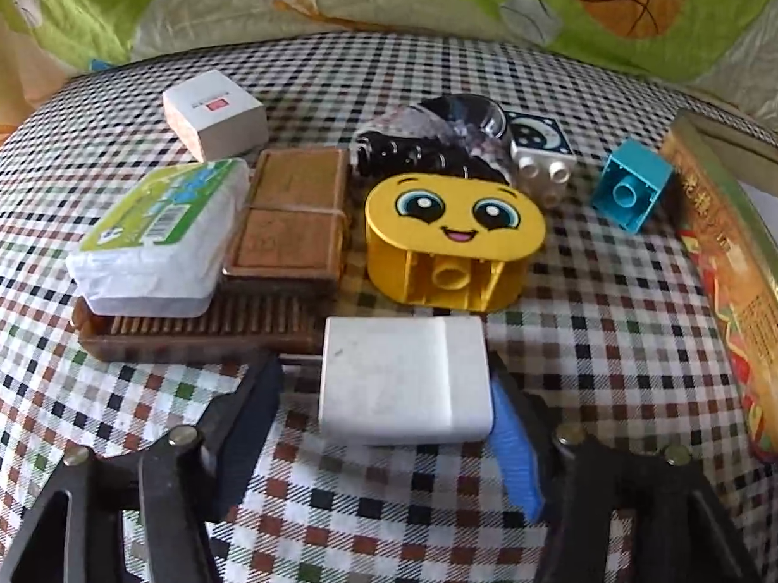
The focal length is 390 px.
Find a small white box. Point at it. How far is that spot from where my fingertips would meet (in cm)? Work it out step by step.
Where the fingertips would meet: at (375, 361), depth ≈ 13.1 cm
Small white box: at (400, 380), depth ≈ 10.4 cm
Forward = object depth - fingertip depth = 10.4 - 13.1 = -2.7 cm
Right of the fingertips ≈ 0.7 cm
Down from the fingertips ≈ -0.1 cm
Distance = √(forward² + right² + down²) = √((-2.7)² + 0.7² + (-0.1)²) = 2.8 cm
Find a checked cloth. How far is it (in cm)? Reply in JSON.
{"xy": [343, 549], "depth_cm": 8.9}
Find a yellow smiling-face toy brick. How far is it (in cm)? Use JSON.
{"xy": [445, 241], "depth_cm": 12.1}
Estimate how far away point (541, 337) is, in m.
0.133
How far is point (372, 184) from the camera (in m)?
0.183
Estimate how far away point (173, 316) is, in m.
0.118
